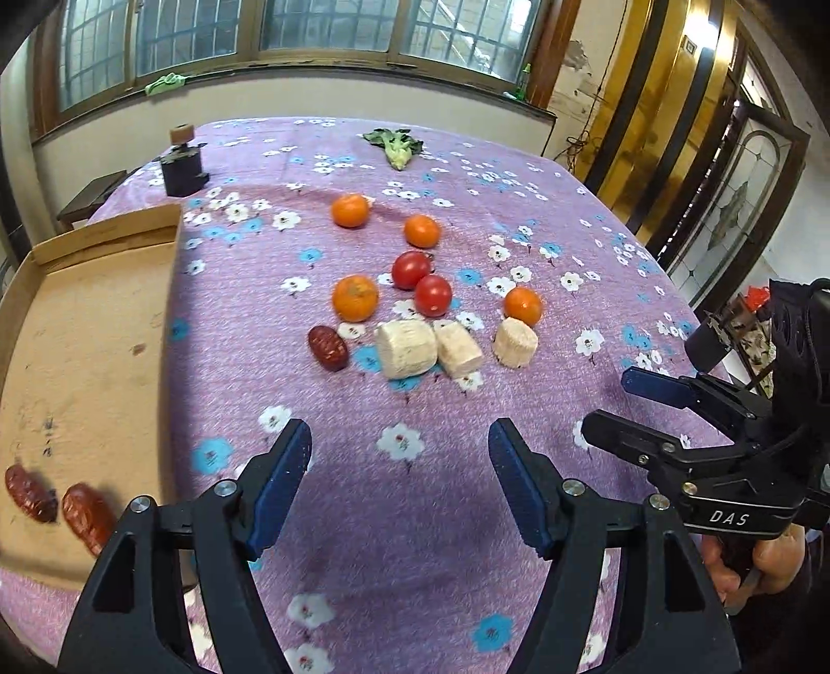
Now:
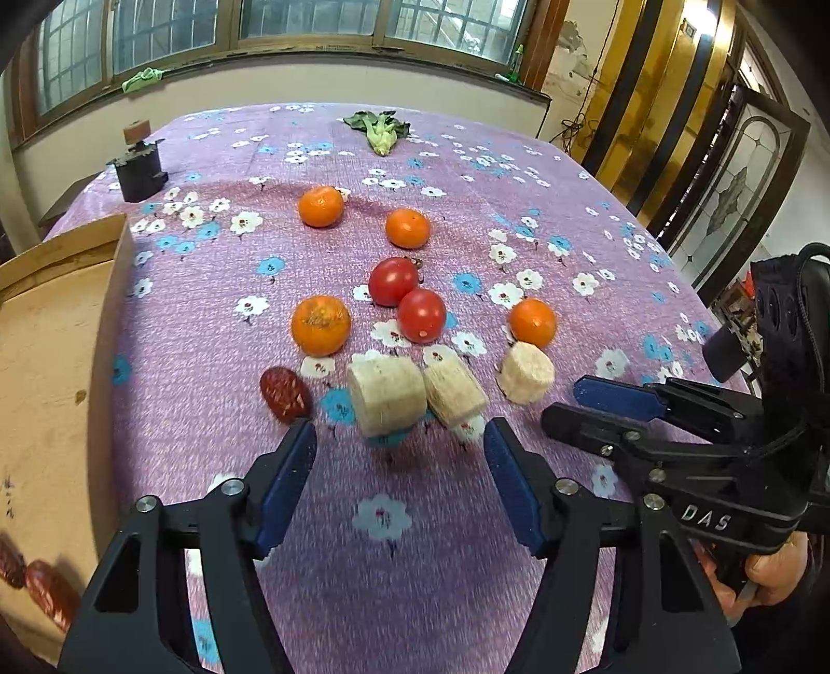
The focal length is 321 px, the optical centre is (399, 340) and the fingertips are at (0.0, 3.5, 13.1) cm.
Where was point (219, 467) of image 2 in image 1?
[270, 401]
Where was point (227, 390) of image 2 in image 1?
[278, 344]
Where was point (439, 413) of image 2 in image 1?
[446, 363]
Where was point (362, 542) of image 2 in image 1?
[385, 461]
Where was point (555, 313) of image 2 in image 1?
[542, 300]
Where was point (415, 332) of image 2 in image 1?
[428, 307]
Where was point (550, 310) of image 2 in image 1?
[537, 298]
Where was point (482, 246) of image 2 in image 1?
[482, 247]
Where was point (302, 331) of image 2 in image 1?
[341, 300]
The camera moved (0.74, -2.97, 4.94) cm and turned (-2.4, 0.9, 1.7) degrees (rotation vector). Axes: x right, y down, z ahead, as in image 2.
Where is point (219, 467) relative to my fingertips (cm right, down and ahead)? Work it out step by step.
In image 1: (270, 401)
Lens distortion: too large to triangulate
Estimated depth ≈ 12.6 cm
Right of the camera ≈ -8.5 cm
Down from the camera ≈ 6.1 cm
Offset = (right, down, depth) - fingertips = (-8.5, 6.1, 12.6) - (0.0, 3.5, 13.1) = (-8.5, 2.6, -0.5) cm
If I closed now, would that point be between the fingertips? no
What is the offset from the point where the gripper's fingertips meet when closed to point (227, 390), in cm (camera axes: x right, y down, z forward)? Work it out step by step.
In image 1: (278, 344)
Lens distortion: too large to triangulate
Estimated depth ≈ 15.1 cm
Right of the camera ≈ -9.1 cm
Down from the camera ≈ 2.6 cm
Offset = (right, down, depth) - fingertips = (-9.1, 2.6, 15.1) - (0.0, 3.5, 13.1) = (-9.1, -0.9, 2.0) cm
If I closed now, would that point be between the fingertips? no
